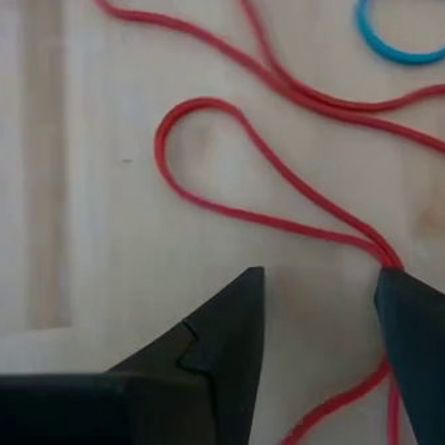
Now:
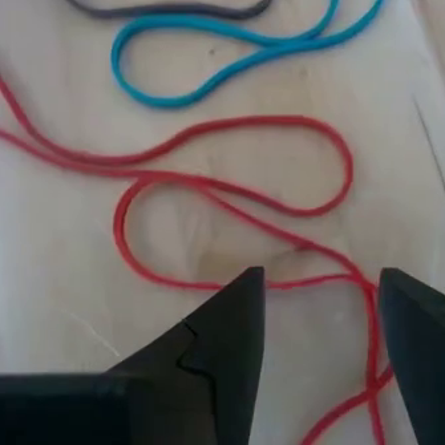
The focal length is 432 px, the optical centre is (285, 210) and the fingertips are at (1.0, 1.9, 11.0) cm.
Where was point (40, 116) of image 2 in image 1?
[281, 50]
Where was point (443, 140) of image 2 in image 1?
out of view
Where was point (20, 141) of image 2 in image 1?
[262, 71]
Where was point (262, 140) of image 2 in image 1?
out of view
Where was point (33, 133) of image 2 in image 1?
[274, 65]
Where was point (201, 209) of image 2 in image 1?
[426, 169]
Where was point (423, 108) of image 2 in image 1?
out of view
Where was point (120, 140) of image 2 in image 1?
[354, 87]
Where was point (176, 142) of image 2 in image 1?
[409, 100]
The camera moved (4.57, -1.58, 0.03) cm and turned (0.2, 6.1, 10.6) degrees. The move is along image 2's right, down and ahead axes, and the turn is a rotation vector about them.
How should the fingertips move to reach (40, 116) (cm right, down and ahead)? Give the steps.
Match in image 1: (281, 50)
Lens distortion: small
Without the rotation = (281, 50) rotated by (-0.2, -6.1, -10.6) degrees = (205, 58)
Disparity in x = 205 - 40 = 165 px
Pixels from centre = 205 - 285 = -80 px
Depth = (focal length * move right - pixels from centre * move ahead) / disparity = (432 * 4.57 - (-80) * 0.03) / 165 = (1974.24 - (-2.4)) / 165 = 1976.64 / 165 = 12.0 cm
Right of the camera = (x - centre x) * depth / focal length = (40 - 285) * 12.0 / 432 = -6.8 cm
Down from the camera = (y - centre y) * depth / focal length = (116 - 210) * 12.0 / 432 = -2.6 cm
Offset = (right, down, depth) - fingertips = (-6.8, -2.6, 12.0) - (1.0, 1.9, 11.0) = (-7.8, -4.5, 1.0) cm
If I closed now, would that point be between the fingertips? no
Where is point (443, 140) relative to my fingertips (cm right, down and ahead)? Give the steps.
Match in image 1: out of view, so can't triangulate
Depth by eye ≈ 13.1 cm
Right of the camera = (x - centre x) * depth / focal length = (443 - 285) * 13.1 / 432 = 4.8 cm
Down from the camera = (y - centre y) * depth / focal length = (140 - 210) * 13.1 / 432 = -2.1 cm
Offset = (right, down, depth) - fingertips = (4.8, -2.1, 13.1) - (1.0, 1.9, 11.0) = (3.8, -4.0, 2.1) cm
If I closed now, would that point be between the fingertips? no
